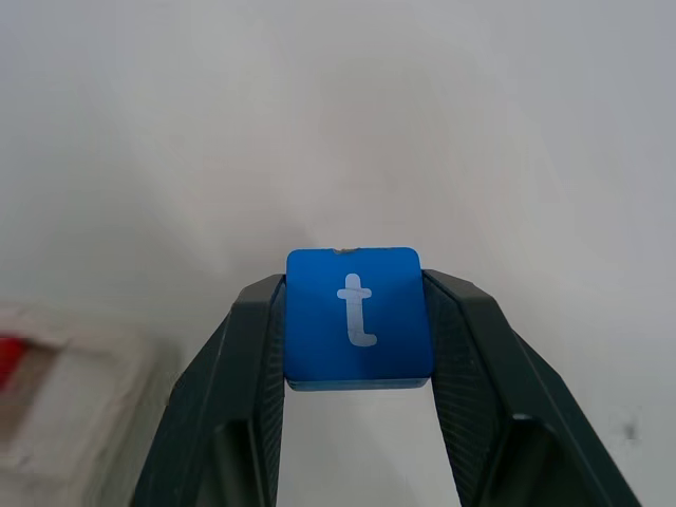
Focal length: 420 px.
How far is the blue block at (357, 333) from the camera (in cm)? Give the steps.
Real size ≈ 3.3 cm
Edge pixels: (356, 249), (359, 388)
Size in the image = √((359 - 356)² + (388 - 249)²) = 139 px
Depth = focal length · real size / size in the image = 420 · 3.3 / 139 = 10.0 cm
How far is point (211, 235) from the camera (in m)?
0.16
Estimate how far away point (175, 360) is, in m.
0.13
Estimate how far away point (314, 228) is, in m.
0.16
